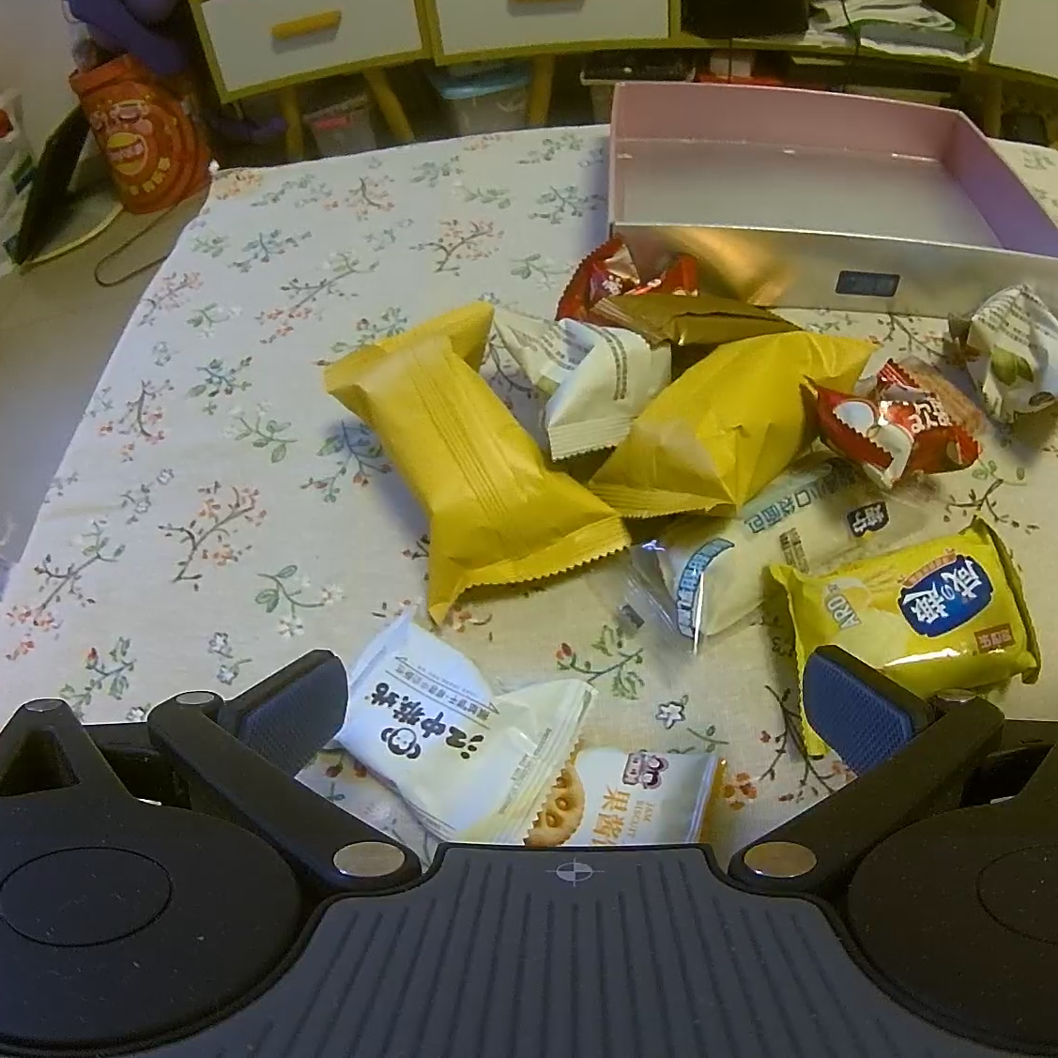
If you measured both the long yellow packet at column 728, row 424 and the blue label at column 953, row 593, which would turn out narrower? The blue label.
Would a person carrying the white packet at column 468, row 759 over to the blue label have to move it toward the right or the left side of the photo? Right.
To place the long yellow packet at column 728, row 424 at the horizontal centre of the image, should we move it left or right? Left.
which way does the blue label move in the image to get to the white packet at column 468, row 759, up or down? Down.
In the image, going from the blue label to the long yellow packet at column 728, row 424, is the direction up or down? Up.
